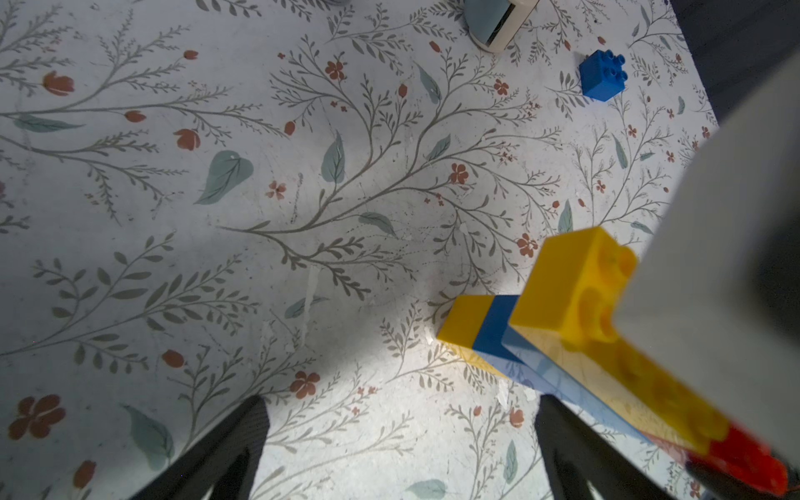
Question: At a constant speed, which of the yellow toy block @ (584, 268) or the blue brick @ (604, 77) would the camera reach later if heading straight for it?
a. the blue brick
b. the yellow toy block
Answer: a. the blue brick

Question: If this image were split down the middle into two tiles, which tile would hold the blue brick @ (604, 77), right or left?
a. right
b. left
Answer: a. right

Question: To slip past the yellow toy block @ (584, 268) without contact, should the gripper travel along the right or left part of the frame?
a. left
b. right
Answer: a. left

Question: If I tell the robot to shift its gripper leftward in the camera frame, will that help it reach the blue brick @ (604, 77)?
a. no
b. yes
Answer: a. no

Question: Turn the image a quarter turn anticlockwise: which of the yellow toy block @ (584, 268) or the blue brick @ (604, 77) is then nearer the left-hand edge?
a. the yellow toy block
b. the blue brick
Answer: b. the blue brick

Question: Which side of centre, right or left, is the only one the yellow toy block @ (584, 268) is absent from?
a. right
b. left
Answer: b. left

